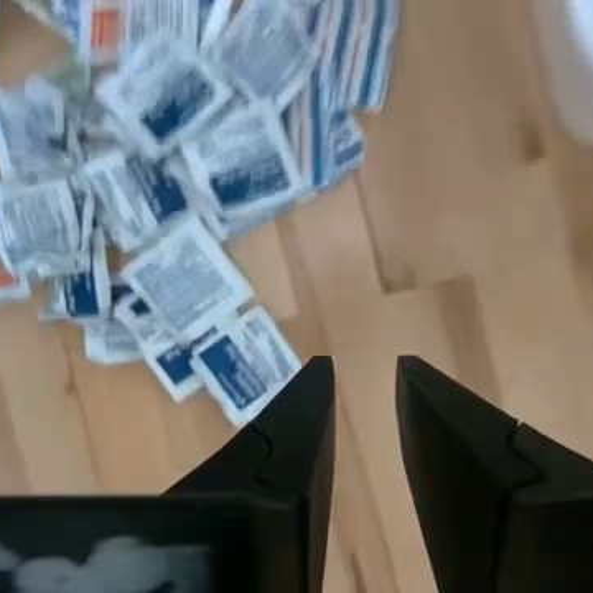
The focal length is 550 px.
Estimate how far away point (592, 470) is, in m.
0.063
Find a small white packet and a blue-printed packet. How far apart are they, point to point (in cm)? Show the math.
Small white packet: at (246, 361), depth ≈ 27.7 cm
Blue-printed packet: at (168, 91), depth ≈ 25.6 cm
Offset in the image plane ≈ 13.4 cm
Depth offset = 27.7 − 25.6 = 2.1 cm
Distance = √(offset in the image plane² + depth offset²) = √(13.4² + 2.1²) = 13.6 cm
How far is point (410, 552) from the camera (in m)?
0.277
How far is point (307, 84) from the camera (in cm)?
25.5
